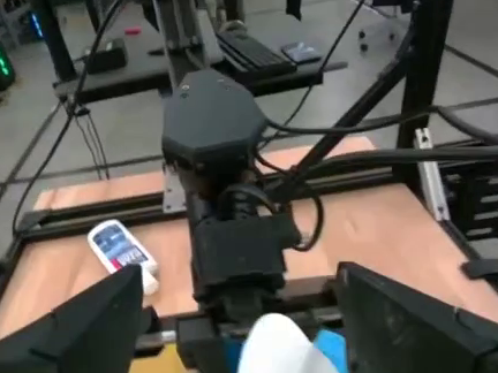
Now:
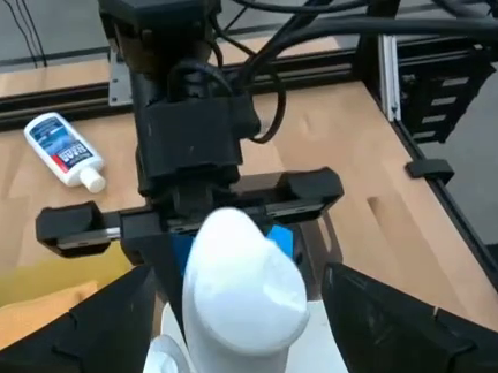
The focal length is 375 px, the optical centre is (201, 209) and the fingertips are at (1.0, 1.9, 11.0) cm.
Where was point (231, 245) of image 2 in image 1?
[279, 349]
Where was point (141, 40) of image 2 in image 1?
[195, 171]
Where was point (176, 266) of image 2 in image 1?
out of view
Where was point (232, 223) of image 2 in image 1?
[279, 328]
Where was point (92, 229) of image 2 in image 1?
[149, 332]
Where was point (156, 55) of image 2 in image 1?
[207, 181]
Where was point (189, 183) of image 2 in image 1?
[239, 289]
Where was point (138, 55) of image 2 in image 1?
[193, 181]
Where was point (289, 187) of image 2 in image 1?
[333, 292]
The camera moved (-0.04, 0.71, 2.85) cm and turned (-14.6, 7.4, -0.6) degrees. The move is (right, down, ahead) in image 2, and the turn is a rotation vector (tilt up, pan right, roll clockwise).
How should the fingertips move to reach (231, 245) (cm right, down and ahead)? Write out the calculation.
Match in image 1: (279, 349)
Lens distortion: too large to triangulate
Depth by eye: about 8.7 cm
Right of the camera = (x - centre x) * depth / focal length = (231 - 201) * 8.7 / 375 = 0.7 cm
Down from the camera = (y - centre y) * depth / focal length = (245 - 209) * 8.7 / 375 = 0.8 cm
Offset = (right, down, depth) - fingertips = (0.7, 0.8, 8.7) - (1.0, 1.9, 11.0) = (-0.3, -1.1, -2.3) cm
Would the fingertips close on that exact spot? maybe
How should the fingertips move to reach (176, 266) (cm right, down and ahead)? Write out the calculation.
Match in image 1: out of view, so can't triangulate
Depth by eye: about 21.3 cm
Right of the camera = (x - centre x) * depth / focal length = (176 - 201) * 21.3 / 375 = -1.4 cm
Down from the camera = (y - centre y) * depth / focal length = (266 - 209) * 21.3 / 375 = 3.2 cm
Offset = (right, down, depth) - fingertips = (-1.4, 3.2, 21.3) - (1.0, 1.9, 11.0) = (-2.4, 1.3, 10.3) cm
Would the fingertips close on that exact spot? no
